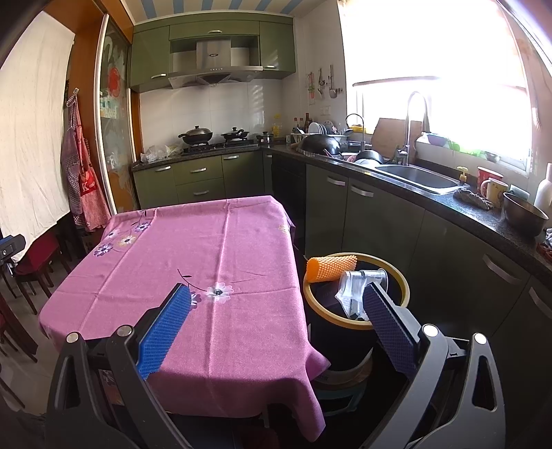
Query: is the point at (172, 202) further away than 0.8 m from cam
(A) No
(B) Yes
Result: (B)
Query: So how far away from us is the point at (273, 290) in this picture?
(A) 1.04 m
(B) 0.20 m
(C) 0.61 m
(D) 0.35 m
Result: (D)
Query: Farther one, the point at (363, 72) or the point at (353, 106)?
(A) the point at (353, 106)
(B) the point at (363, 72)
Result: (A)
